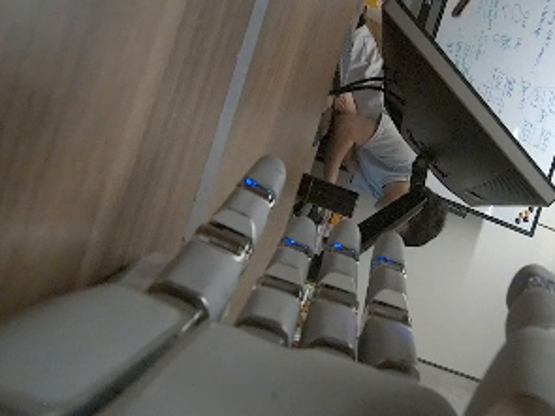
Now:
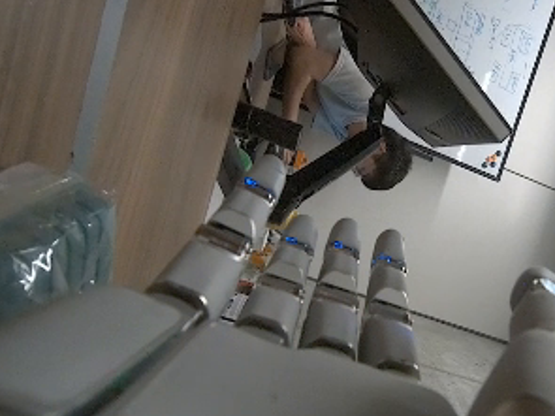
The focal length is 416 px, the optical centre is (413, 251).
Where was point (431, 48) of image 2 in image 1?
[480, 118]
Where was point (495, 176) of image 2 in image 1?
[528, 230]
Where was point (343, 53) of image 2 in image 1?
[384, 119]
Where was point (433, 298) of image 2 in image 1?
[469, 352]
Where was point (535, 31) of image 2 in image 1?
out of view
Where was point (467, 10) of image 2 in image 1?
[497, 75]
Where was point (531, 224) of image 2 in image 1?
out of view
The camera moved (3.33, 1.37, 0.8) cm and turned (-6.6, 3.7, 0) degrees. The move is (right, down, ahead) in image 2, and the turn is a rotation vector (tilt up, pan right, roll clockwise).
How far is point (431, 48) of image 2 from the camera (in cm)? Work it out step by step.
Match in image 1: (480, 118)
Lens distortion: small, but non-square pixels can throw off triangulation
Depth ~ 57.6 cm
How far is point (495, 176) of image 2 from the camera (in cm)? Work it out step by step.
Match in image 1: (528, 230)
Lens distortion: small, but non-square pixels can throw off triangulation
Depth ~ 201.0 cm
